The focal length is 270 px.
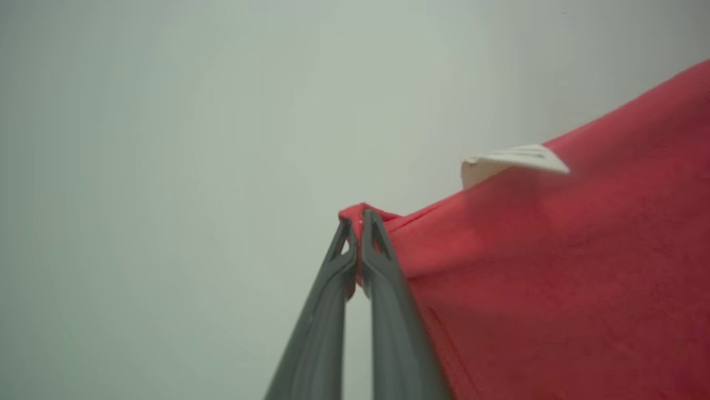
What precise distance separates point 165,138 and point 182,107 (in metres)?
0.059

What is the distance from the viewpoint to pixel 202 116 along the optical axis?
1.459 ft

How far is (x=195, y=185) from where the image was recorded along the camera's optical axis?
0.437m

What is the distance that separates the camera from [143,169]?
0.422m

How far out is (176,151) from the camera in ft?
1.423

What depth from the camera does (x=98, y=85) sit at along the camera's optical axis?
1.359 feet

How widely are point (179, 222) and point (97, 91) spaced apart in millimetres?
252

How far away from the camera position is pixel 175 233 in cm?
42.9

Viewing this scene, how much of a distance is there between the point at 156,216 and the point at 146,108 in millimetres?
179

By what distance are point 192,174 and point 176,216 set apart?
0.236ft

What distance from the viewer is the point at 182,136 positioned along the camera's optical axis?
1.434 ft

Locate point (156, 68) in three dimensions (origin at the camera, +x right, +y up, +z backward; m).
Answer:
(-0.334, 0.240, -0.434)

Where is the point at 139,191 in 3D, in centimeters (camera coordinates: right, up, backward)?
(-34.8, 3.2, -42.0)

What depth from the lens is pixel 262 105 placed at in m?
0.471

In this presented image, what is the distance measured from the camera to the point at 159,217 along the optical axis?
42.4 cm

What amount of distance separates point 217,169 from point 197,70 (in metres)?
0.171

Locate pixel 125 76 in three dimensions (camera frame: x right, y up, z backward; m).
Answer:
(-0.381, 0.222, -0.423)
